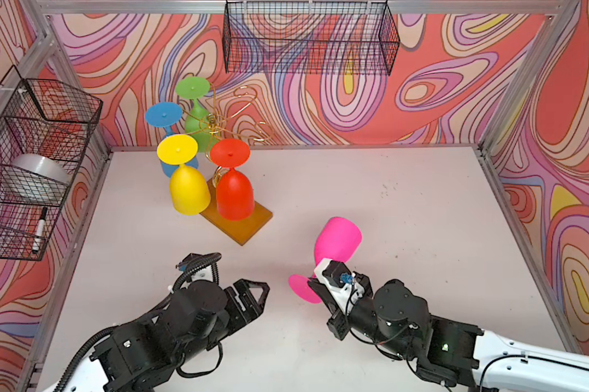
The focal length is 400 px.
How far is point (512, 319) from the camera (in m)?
0.909
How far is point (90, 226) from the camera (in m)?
1.058
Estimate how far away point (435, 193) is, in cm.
113.2
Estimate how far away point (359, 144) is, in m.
1.276
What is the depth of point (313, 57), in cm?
106.7
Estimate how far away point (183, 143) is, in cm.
76.6
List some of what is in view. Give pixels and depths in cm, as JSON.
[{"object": "red plastic wine glass", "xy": [235, 198], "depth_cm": 85.1}, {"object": "yellow plastic wine glass", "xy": [190, 192], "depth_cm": 82.8}, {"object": "wooden rack base board", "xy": [242, 230], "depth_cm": 102.7}, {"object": "green plastic wine glass", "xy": [198, 123], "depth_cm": 83.8}, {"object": "gold wire glass rack", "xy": [213, 126], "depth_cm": 83.8}, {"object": "blue plastic wine glass", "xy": [165, 114], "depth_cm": 82.4}]
